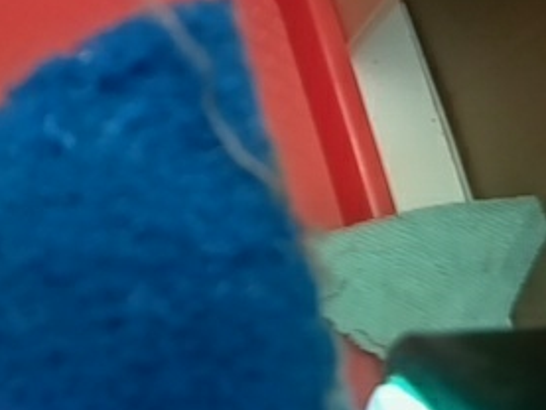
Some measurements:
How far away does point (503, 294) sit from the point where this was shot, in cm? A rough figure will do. Its depth is about 25 cm.
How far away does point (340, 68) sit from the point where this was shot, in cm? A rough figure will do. Its depth is about 25 cm.
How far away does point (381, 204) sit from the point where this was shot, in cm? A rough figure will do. Its depth is about 25 cm.
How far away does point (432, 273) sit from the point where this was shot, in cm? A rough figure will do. Its depth is about 25 cm.
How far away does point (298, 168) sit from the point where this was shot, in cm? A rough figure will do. Its depth is about 26 cm.
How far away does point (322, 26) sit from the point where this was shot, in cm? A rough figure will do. Its depth is about 25 cm.
